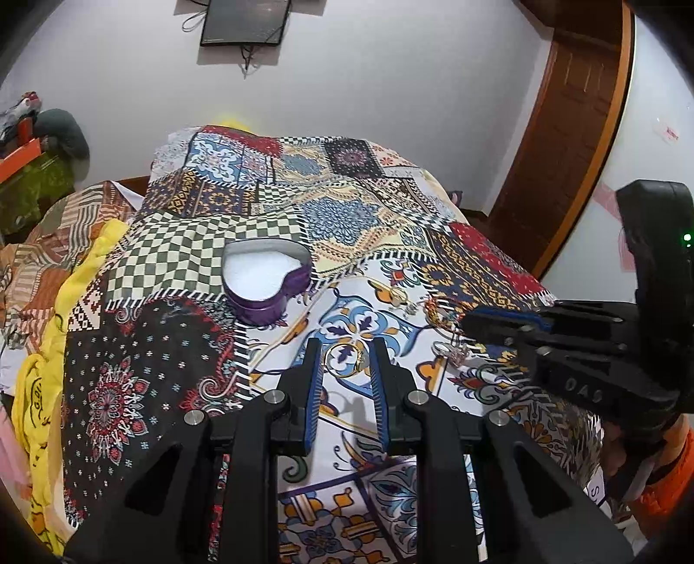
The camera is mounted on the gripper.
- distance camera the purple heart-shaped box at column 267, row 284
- The depth is 9.9 inches.
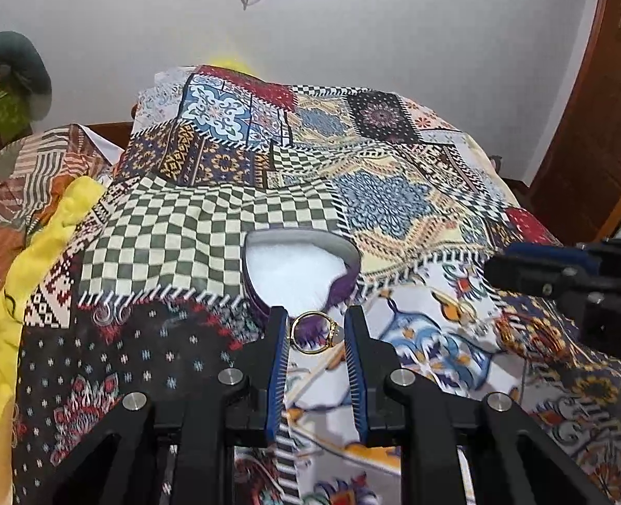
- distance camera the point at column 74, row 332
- The depth is 8.6 inches.
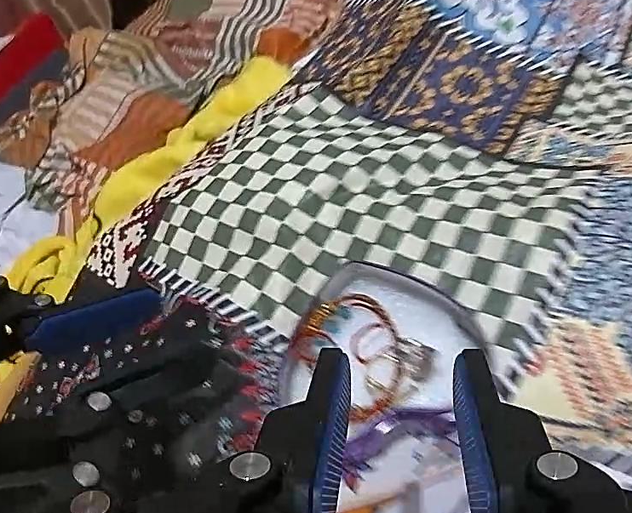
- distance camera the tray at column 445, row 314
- The depth is 9.7 inches.
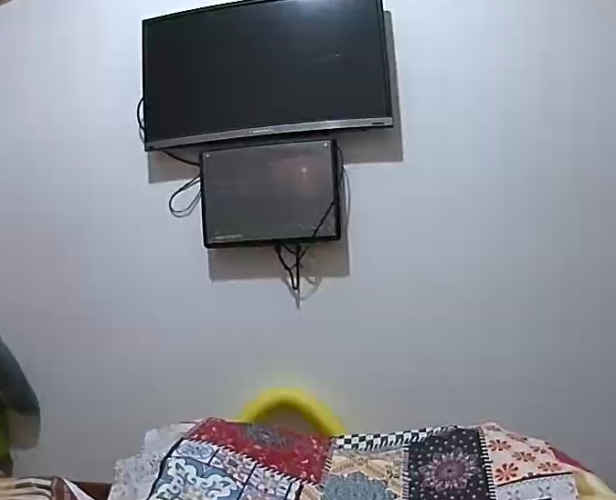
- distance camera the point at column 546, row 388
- The depth is 61.3 inches.
